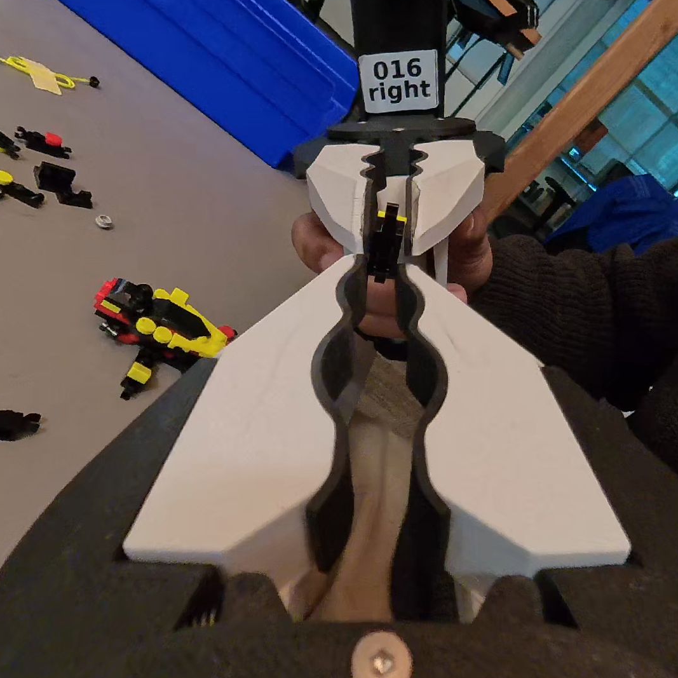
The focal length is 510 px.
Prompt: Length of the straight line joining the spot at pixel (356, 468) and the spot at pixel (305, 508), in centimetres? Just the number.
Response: 22.8

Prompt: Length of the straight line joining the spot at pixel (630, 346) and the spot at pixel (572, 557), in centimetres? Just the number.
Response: 37.2

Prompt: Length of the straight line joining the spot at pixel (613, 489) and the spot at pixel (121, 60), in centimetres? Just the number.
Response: 51.7

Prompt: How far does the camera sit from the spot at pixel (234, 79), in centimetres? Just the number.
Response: 46.0

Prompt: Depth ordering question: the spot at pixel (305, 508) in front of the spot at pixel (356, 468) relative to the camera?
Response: yes

